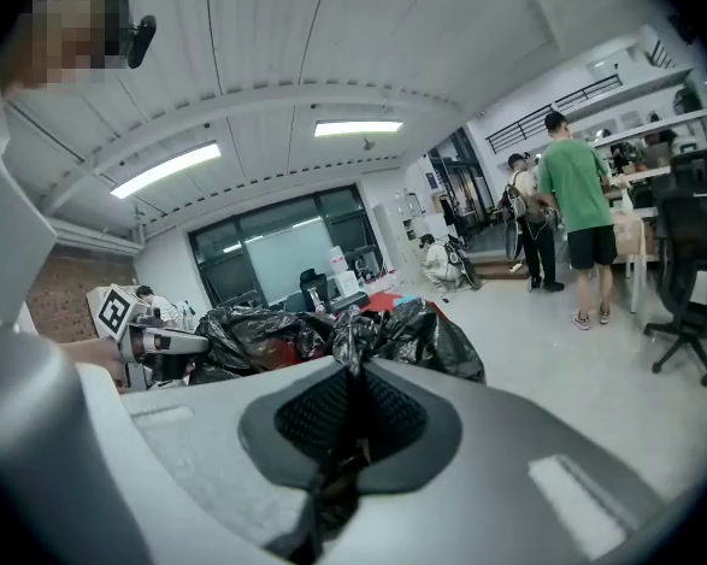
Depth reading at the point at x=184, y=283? 2.52 metres
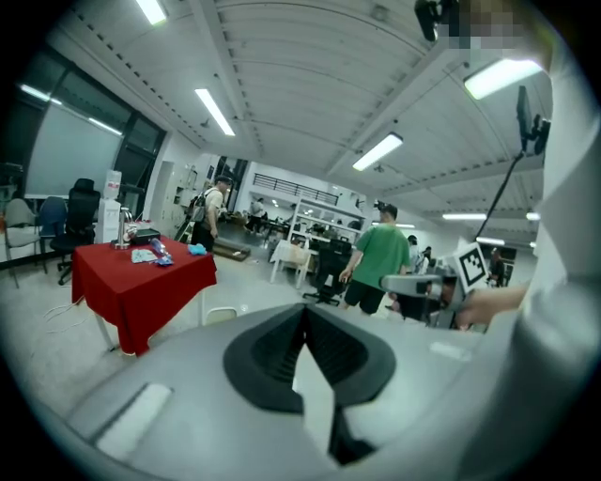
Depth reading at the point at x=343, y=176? 4.08 metres
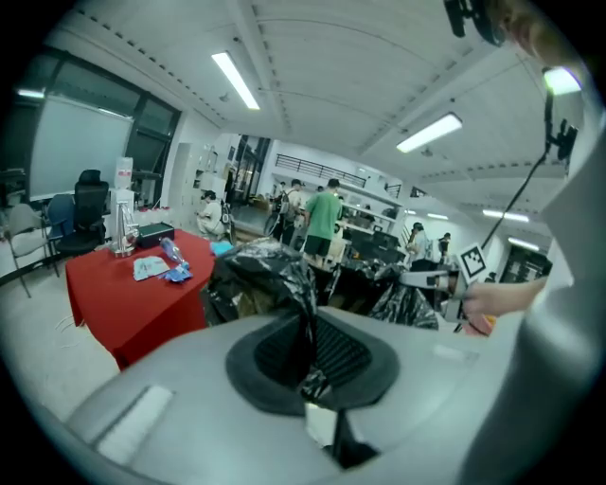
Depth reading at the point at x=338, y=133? 2.80 metres
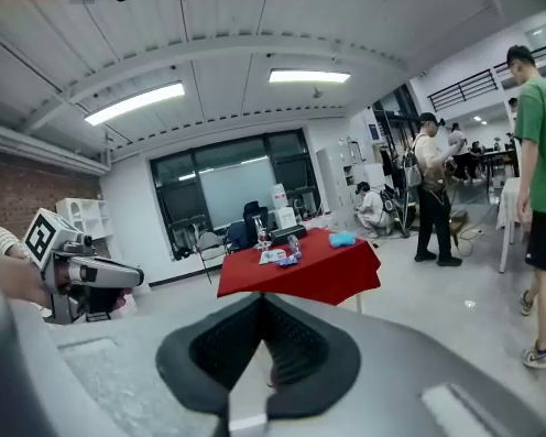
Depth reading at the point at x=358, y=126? 4.01 metres
